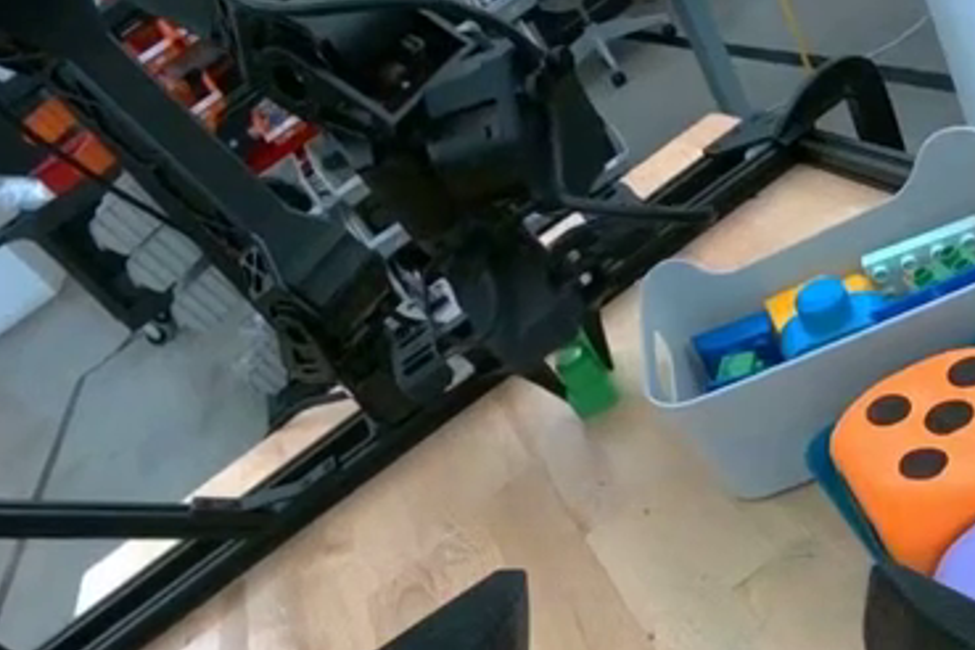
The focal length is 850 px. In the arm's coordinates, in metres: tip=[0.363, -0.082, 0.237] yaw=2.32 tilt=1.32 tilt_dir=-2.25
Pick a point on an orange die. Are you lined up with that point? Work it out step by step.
Orange die: pixel (968, 432)
Spot straight below the gripper: below the image
Error right in the image ≈ 0.053 m
Error up in the image ≈ 0.168 m
Image right, in the arm's axes = (cos(yaw), sin(yaw)) = (cos(2.32), sin(2.32)) = (-0.681, 0.732)
Image up, in the arm's axes = (-sin(yaw), cos(yaw)) = (-0.732, -0.681)
Move = error right · image right + error up · image up = 0.053 · (-0.681, 0.732) + 0.168 · (-0.732, -0.681) = (-0.159, -0.076) m
Goal = tip + move = (0.363, -0.082) + (-0.159, -0.076) = (0.204, -0.158) m
Length of the move = √((-0.159)² + (-0.076)²) = 0.176 m
Lined up (within 0.02 m)? 0.176 ≥ 0.02, so no
